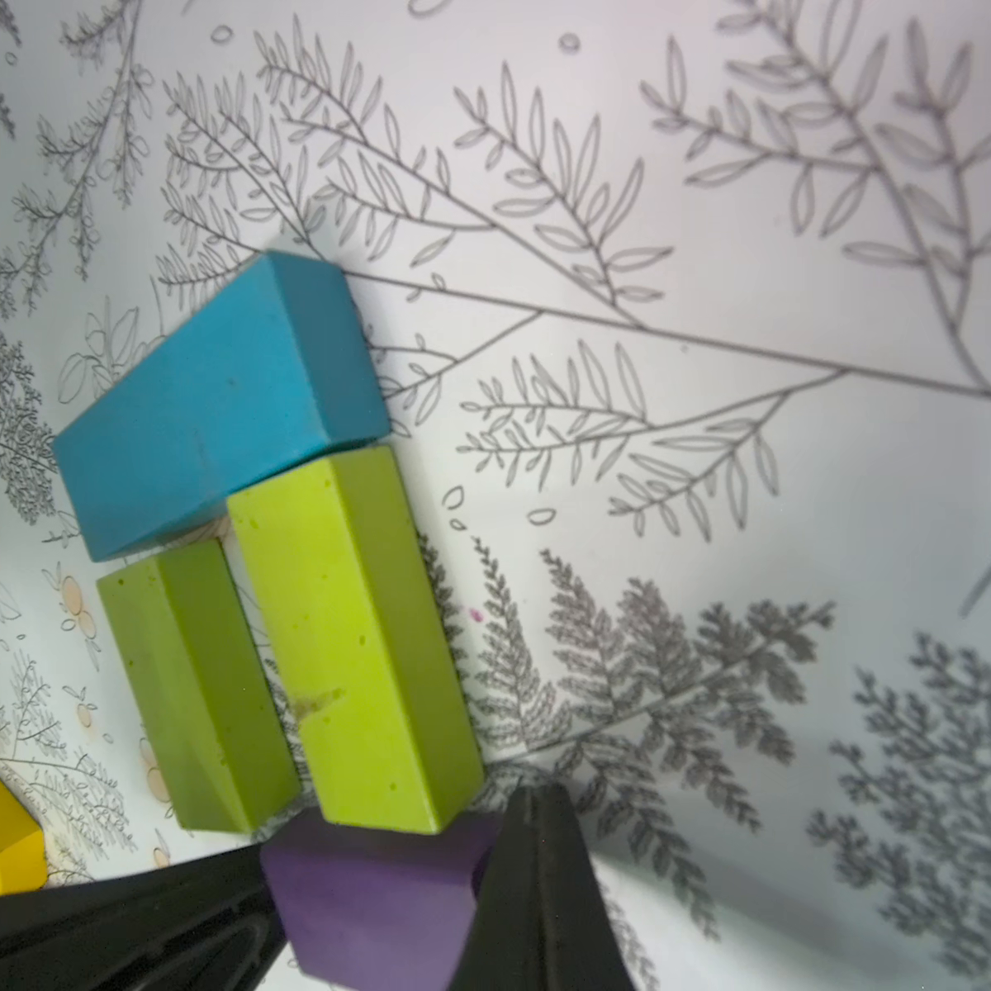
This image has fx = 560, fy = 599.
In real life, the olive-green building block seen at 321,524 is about 5.9 centimetres long.
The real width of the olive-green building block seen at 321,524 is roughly 3.2 centimetres.
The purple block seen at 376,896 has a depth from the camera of 10.0 centimetres.
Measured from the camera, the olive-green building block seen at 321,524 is 8.8 centimetres away.
